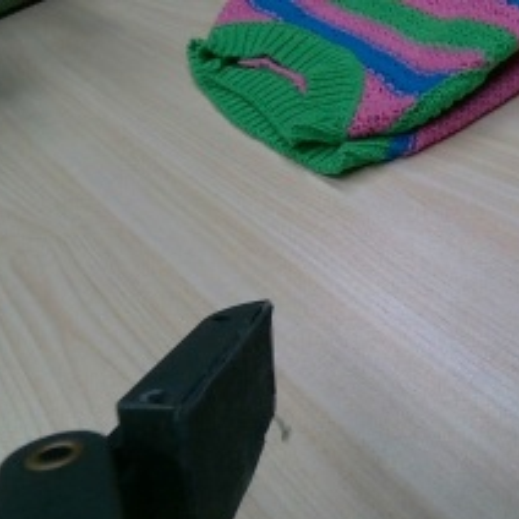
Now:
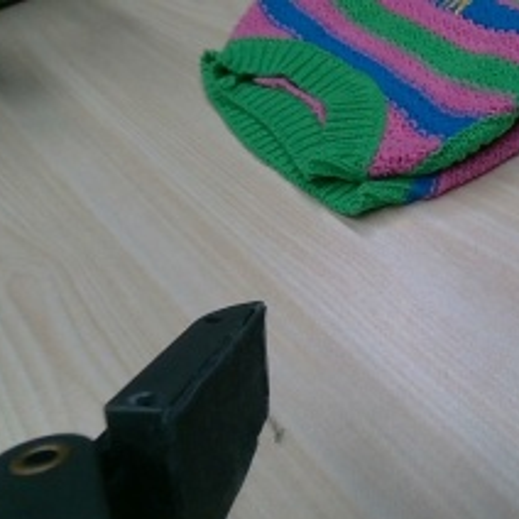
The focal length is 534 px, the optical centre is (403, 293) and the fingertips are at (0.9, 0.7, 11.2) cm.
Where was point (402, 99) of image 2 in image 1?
[379, 65]
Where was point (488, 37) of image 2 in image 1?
[458, 3]
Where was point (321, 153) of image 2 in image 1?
[303, 118]
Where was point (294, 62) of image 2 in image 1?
[276, 42]
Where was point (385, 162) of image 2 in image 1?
[363, 122]
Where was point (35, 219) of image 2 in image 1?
[35, 201]
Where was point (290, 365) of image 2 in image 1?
[292, 329]
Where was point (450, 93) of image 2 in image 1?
[423, 57]
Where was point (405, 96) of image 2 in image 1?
[381, 63]
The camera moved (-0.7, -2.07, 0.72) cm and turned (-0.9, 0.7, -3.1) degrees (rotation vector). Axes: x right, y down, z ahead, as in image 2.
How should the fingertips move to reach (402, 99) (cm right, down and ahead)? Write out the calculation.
Match in image 1: (379, 65)
Lens distortion: small
Corrected for the turn = (379, 65) rotated by (0.9, -0.7, 3.1) degrees = (385, 54)
Parallax in y = 54 - 99 = -45 px
Pixels from centre = 54 - 293 = -239 px
Depth = (focal length * move down - pixels from centre * move ahead) / parallax = (534 * (-2.07) - (-239) * 0.72) / (-45) = (-1105.38 - (-172.08)) / (-45) = -933.3 / (-45) = 20.7 cm
Right of the camera = (x - centre x) * depth / focal length = (402 - 403) * 20.7 / 534 = 0.0 cm
Down from the camera = (y - centre y) * depth / focal length = (99 - 293) * 20.7 / 534 = -7.5 cm
From the fingertips = (right, down, depth) - fingertips = (0.0, -7.5, 20.7) - (0.9, 0.7, 11.2) = (-0.9, -8.2, 9.5) cm
Between the fingers? no
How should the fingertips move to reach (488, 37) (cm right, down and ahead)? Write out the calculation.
Match in image 1: (458, 3)
Lens distortion: small
Corrected for the turn = (458, 3) rotated by (0.9, -0.7, 3.1) degrees = (468, -4)
Parallax in y = -4 - 37 = -41 px
Pixels from centre = -4 - 293 = -297 px
Depth = (focal length * move down - pixels from centre * move ahead) / parallax = (534 * (-2.07) - (-297) * 0.72) / (-41) = (-1105.38 - (-213.84)) / (-41) = -891.54 / (-41) = 21.7 cm
Right of the camera = (x - centre x) * depth / focal length = (488 - 403) * 21.7 / 534 = 3.5 cm
Down from the camera = (y - centre y) * depth / focal length = (37 - 293) * 21.7 / 534 = -10.4 cm
From the fingertips = (right, down, depth) - fingertips = (3.5, -10.4, 21.7) - (0.9, 0.7, 11.2) = (2.6, -11.1, 10.5) cm
Between the fingers? no
